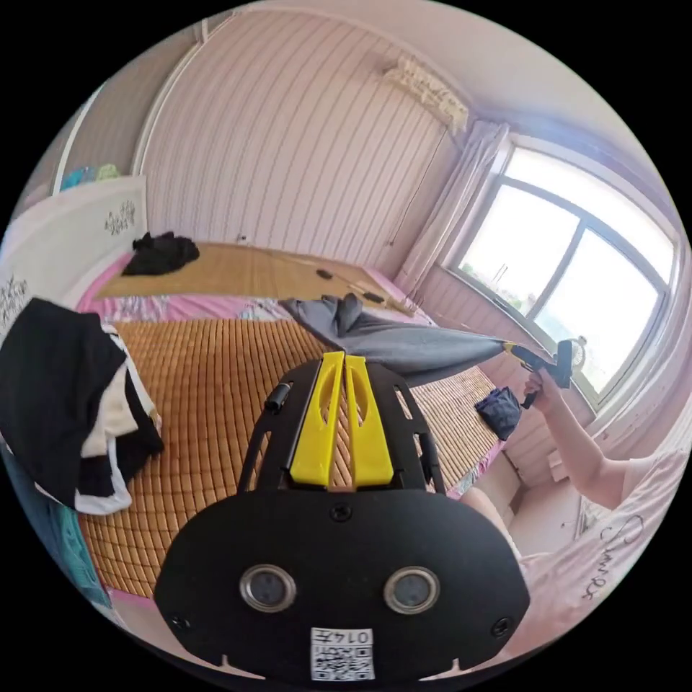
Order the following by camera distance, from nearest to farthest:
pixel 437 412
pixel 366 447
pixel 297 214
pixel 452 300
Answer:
pixel 366 447 < pixel 437 412 < pixel 297 214 < pixel 452 300

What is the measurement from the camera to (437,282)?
2.123 metres

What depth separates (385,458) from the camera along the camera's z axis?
0.066 metres

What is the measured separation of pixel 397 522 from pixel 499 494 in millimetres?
2059

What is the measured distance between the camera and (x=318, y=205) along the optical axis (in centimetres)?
153.2

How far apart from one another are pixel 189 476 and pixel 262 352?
18.33 inches

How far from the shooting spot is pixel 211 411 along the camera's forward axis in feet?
1.472

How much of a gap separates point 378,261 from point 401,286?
0.396 meters

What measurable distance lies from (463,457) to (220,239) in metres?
2.177

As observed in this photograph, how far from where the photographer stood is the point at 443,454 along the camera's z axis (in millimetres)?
628

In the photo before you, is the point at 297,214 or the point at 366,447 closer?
the point at 366,447

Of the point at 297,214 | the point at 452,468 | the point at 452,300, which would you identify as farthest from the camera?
the point at 452,300

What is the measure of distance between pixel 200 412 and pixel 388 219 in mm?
2310

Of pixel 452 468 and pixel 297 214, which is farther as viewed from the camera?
pixel 297 214

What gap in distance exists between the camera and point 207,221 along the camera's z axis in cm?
120.6

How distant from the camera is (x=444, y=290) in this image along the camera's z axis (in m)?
2.058

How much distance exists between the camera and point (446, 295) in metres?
2.046

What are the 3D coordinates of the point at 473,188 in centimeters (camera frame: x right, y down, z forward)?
(136.9, -180.8, 153.5)

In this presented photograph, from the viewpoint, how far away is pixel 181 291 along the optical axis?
75.2 cm

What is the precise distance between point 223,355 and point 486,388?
1433 mm

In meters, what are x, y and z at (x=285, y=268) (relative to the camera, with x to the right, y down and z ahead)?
(-0.458, -0.607, 1.355)

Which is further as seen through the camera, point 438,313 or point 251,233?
point 438,313

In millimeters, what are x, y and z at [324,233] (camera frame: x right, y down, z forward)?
(-236, -1146, 1761)
